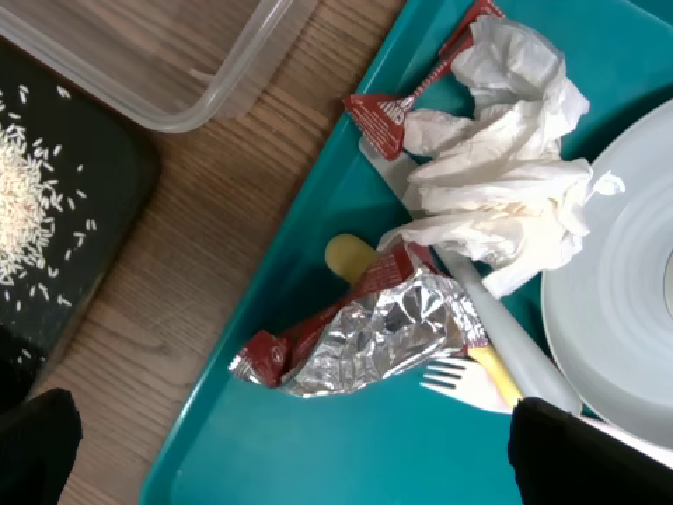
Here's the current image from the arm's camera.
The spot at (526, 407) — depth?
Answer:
0.094 m.
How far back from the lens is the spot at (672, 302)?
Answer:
0.247 m.
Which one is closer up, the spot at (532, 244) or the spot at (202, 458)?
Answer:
The spot at (532, 244).
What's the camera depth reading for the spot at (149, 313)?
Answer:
0.263 m.
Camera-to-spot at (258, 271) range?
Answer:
0.240 m.
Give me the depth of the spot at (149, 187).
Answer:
0.244 m.
